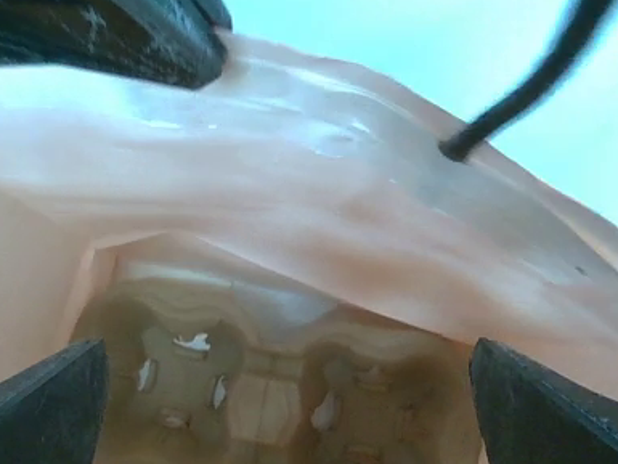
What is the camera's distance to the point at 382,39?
0.385 m

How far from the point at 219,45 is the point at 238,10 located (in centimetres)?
28.6

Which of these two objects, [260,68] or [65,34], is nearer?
[65,34]

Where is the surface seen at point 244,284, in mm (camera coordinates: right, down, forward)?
(-37, 30, 355)

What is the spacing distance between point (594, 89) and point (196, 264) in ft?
0.844

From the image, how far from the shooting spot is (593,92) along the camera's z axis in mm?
384

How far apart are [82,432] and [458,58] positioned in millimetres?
324

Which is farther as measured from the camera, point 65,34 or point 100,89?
point 100,89

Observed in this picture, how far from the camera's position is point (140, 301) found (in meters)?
0.338

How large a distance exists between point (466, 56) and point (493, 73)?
0.74 inches

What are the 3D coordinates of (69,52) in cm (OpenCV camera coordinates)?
(-4.1, -3.0, 10.8)

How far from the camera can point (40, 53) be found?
10.8 cm

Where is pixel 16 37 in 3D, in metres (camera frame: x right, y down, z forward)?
(-0.048, -0.032, 0.103)

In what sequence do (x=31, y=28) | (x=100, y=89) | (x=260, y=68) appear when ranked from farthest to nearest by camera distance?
(x=100, y=89) → (x=260, y=68) → (x=31, y=28)

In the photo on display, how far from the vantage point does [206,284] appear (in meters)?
0.354

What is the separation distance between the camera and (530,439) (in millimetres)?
112

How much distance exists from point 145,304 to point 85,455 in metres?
0.215

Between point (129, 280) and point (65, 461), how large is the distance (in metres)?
0.238

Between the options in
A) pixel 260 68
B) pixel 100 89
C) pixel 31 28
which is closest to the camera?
pixel 31 28

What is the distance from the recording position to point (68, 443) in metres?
0.119

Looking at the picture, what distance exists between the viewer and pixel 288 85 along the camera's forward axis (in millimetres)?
127

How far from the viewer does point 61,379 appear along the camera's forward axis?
0.383 feet
